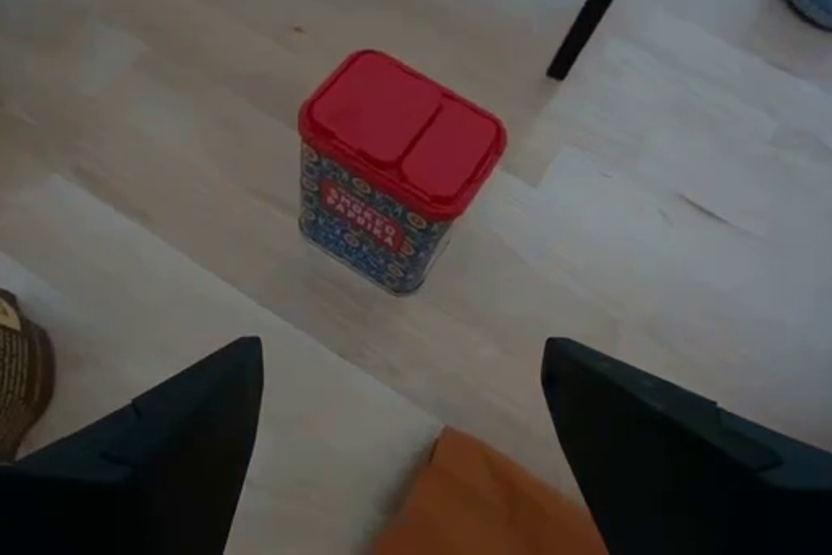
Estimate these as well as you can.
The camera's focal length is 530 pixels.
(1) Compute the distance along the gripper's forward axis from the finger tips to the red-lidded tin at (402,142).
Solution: 3.5 inches
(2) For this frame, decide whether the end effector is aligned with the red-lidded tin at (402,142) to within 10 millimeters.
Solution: No
